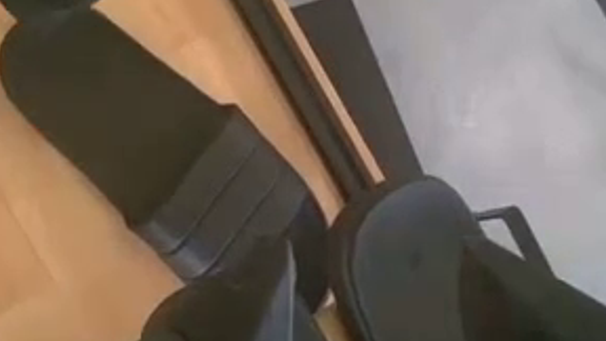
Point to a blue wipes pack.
This photo doesn't show any blue wipes pack.
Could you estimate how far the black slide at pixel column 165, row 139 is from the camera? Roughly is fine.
16 inches
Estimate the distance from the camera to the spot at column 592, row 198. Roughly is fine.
64 inches
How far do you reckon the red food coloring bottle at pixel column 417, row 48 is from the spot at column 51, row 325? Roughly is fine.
I can't tell, because I don't see any red food coloring bottle.
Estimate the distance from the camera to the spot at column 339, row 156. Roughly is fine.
19 inches
